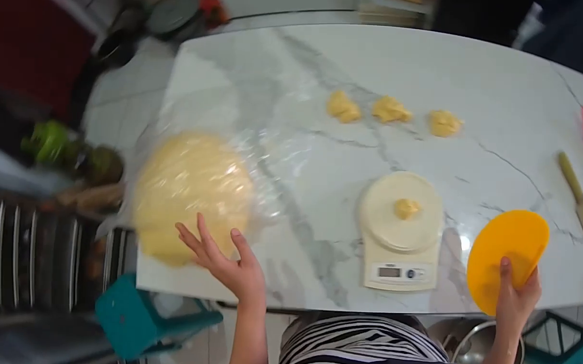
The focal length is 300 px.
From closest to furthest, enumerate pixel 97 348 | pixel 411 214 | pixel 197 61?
pixel 411 214 < pixel 197 61 < pixel 97 348

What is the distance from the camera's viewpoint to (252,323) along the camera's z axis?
374mm

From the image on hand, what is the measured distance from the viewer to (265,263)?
49.3 cm

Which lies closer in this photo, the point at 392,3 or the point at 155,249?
the point at 155,249

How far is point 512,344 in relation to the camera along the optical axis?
255 millimetres

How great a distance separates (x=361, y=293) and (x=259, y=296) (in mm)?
175

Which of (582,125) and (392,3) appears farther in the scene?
(392,3)

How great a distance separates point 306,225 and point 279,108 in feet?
0.75

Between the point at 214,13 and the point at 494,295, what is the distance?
195.5 centimetres

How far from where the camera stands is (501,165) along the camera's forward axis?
463 millimetres

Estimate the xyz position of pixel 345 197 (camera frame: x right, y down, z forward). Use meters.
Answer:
(0.091, 0.027, 0.497)

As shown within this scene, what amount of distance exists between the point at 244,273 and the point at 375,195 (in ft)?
0.75

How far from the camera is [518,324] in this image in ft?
0.85

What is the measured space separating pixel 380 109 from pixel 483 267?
0.32 m

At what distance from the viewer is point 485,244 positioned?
0.34m

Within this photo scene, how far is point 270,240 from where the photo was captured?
49.9 centimetres

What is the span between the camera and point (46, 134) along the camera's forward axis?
1209mm

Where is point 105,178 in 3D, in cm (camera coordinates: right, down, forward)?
(-100.9, -5.9, 138.1)

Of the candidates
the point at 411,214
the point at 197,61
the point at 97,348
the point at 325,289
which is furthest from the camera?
the point at 97,348

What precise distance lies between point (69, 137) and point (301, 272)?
1627 millimetres

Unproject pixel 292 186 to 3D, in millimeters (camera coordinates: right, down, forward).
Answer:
(3, 8, 517)

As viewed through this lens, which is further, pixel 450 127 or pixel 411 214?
pixel 450 127

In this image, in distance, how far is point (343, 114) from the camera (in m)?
0.52
